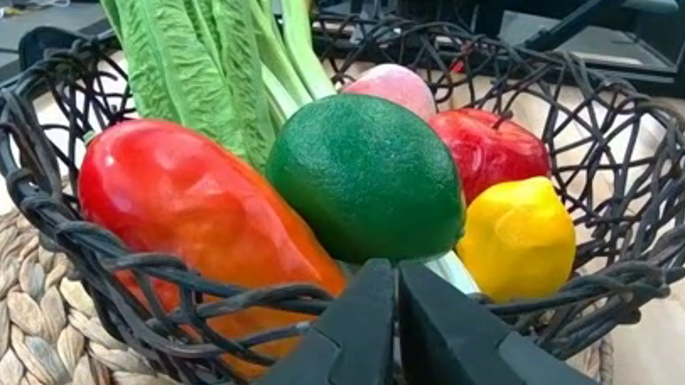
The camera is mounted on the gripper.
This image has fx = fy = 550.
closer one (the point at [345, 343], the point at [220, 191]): The point at [345, 343].
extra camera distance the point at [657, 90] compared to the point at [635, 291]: 50.5 cm.
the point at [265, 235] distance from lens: 16.6 cm.
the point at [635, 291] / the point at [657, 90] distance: 60.9 cm.
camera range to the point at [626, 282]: 16.7 cm.
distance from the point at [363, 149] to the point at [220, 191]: 5.0 cm.
